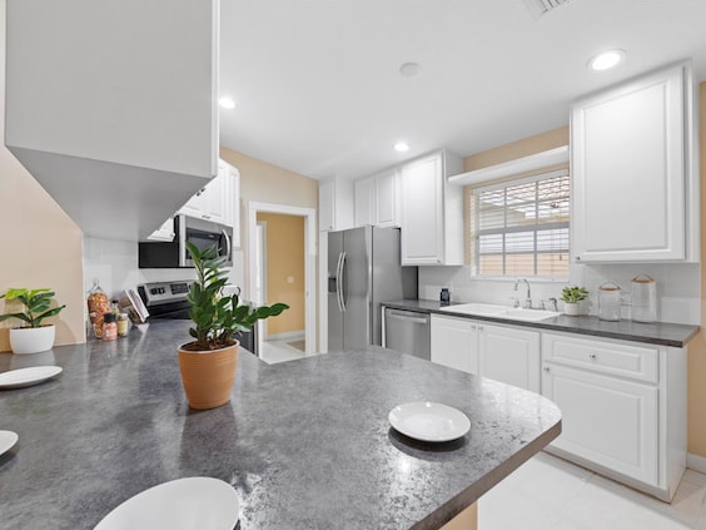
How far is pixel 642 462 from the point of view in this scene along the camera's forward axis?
5.90 ft

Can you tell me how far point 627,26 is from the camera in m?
1.67

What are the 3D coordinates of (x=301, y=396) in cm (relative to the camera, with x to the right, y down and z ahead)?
(-15, 39, 96)

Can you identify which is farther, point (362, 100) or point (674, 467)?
point (362, 100)

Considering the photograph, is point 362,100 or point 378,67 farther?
point 362,100

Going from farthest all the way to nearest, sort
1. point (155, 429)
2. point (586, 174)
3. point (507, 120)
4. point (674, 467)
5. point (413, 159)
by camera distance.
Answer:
point (413, 159) > point (507, 120) > point (586, 174) > point (674, 467) > point (155, 429)

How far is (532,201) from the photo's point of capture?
295cm

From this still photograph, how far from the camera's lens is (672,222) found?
74.8 inches

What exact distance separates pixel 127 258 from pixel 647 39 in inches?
133

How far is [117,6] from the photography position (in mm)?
590

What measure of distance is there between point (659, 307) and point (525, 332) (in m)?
0.87

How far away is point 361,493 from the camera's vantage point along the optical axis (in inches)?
21.7

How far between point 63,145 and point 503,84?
2.47 metres

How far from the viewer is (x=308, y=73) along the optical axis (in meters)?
2.26

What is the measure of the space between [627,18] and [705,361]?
203 centimetres

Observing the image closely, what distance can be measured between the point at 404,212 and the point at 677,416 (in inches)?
102

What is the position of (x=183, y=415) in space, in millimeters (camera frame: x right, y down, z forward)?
(-431, 382, 829)

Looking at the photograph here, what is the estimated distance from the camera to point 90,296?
181cm

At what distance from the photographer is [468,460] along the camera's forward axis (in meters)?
0.66

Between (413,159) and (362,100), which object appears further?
(413,159)

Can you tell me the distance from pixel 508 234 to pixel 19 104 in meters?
3.27

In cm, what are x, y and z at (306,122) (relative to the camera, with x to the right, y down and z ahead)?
(-43, -129, 297)

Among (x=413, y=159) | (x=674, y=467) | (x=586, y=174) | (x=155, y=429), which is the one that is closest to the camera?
(x=155, y=429)
